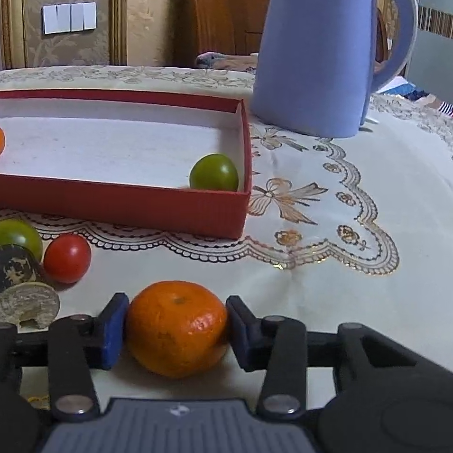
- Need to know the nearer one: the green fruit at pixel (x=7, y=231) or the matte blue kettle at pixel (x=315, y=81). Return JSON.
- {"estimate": "green fruit"}
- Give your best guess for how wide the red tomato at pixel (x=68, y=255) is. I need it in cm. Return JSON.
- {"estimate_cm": 2.5}
